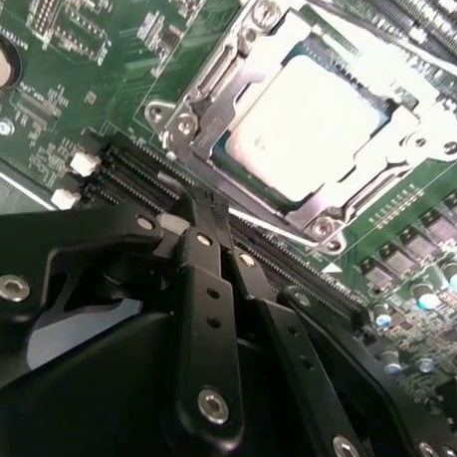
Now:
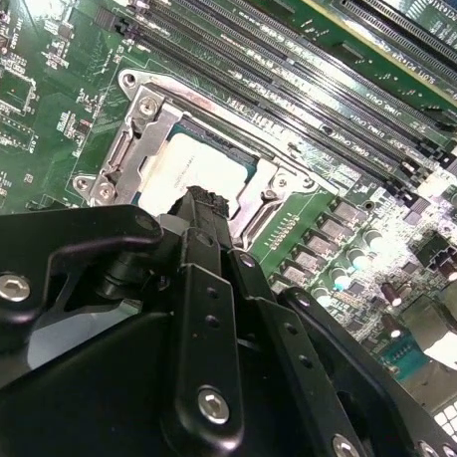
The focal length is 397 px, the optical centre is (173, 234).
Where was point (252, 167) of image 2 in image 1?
[385, 116]
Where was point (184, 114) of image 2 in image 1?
[312, 31]
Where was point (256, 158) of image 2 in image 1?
[393, 104]
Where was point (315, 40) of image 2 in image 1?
out of view
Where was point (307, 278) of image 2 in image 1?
[411, 269]
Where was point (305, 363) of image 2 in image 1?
on the gripper
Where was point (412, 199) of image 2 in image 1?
out of view
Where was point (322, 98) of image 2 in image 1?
out of view
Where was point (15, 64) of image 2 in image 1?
out of view
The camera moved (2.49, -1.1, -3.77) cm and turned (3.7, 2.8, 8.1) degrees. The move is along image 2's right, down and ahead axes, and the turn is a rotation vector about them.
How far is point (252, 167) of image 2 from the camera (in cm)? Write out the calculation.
Match in image 1: (385, 116)
Lens distortion: small
Without the rotation = (385, 116) rotated by (-3.7, -2.8, -8.1) degrees = (341, 120)
Shift in x = 341 - 252 = 89 px
Pixels from centre = 341 - 173 = 168 px
Depth = (focal length * move right - pixels from centre * move ahead) / shift = (397 * 2.49 - 168 * (-3.77)) / 89 = (988.53 - (-633.36)) / 89 = 1621.89 / 89 = 18.2 cm
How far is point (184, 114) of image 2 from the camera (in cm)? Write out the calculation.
Match in image 1: (312, 31)
Lens distortion: small
Without the rotation = (312, 31) rotated by (-3.7, -2.8, -8.1) degrees = (260, 50)
Shift in x = 260 - 184 = 76 px
Pixels from centre = 260 - 173 = 87 px
Depth = (focal length * move right - pixels from centre * move ahead) / shift = (397 * 2.49 - 87 * (-3.77)) / 76 = (988.53 - (-327.99)) / 76 = 1316.52 / 76 = 17.3 cm
